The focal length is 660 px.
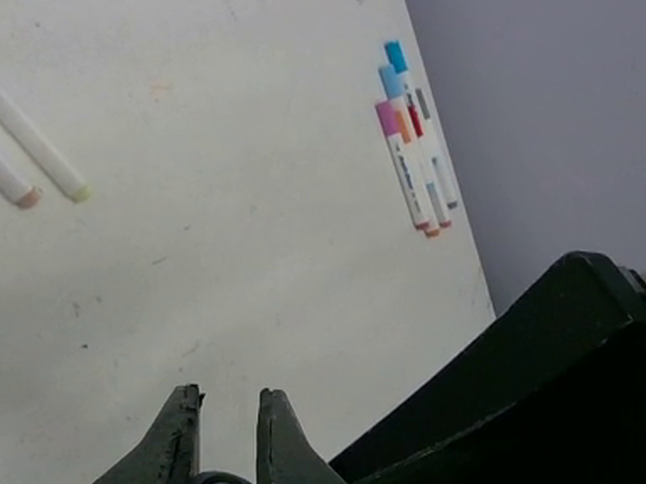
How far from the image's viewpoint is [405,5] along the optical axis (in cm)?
67.7

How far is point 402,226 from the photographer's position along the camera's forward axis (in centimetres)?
60.6

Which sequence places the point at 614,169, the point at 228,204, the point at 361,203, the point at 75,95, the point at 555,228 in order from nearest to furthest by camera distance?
the point at 75,95
the point at 228,204
the point at 361,203
the point at 614,169
the point at 555,228

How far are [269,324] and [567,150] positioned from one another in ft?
1.278

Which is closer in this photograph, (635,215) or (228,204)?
(228,204)

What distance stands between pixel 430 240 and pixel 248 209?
9.45 inches

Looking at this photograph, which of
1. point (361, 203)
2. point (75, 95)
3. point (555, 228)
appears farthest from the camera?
point (555, 228)

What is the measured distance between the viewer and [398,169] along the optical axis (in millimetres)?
612

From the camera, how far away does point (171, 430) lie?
109mm

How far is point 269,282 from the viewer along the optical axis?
462mm

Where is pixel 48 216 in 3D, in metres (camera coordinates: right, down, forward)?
(-0.146, -0.013, 0.340)

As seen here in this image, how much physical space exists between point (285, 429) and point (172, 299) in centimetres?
29.6

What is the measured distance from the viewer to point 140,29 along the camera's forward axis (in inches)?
16.13

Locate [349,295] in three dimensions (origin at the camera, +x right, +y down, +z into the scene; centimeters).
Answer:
(2.1, 4.4, 53.0)

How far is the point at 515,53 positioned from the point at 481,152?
0.347ft

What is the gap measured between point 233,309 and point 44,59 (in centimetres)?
18.8

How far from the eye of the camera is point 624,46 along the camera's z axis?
0.625 metres

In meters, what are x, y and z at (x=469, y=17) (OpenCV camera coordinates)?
(0.147, -0.226, 0.691)

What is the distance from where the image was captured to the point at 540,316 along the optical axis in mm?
142

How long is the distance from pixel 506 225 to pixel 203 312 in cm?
43.2

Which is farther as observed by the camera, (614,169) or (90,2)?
(614,169)

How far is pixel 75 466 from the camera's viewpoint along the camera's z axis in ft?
1.076

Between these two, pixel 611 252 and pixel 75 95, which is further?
pixel 611 252
